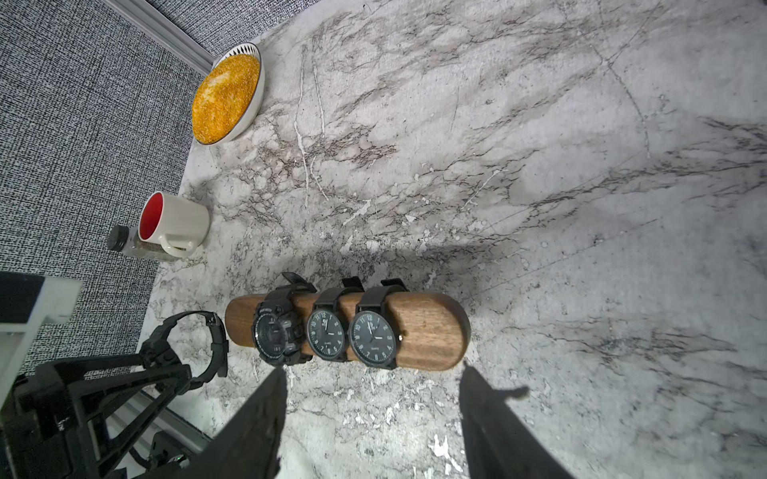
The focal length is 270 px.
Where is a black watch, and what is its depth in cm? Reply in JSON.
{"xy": [374, 330], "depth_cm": 20.2}
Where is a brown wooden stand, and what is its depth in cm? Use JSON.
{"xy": [430, 316], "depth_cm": 19.0}
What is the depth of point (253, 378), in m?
0.373
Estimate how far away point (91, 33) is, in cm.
55.0
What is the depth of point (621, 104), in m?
0.235
